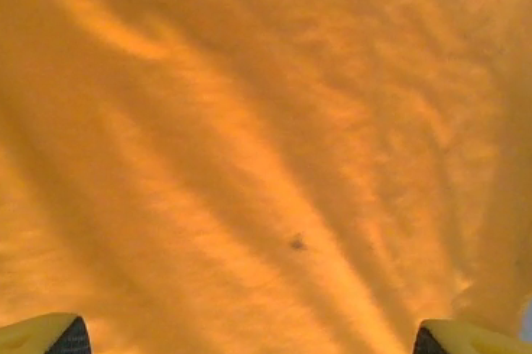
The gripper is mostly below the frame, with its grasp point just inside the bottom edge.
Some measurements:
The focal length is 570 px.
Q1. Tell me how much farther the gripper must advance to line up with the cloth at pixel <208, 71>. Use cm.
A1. roughly 18.8 centimeters

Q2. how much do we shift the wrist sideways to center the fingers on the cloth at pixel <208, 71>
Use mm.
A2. 20 millimeters to the left

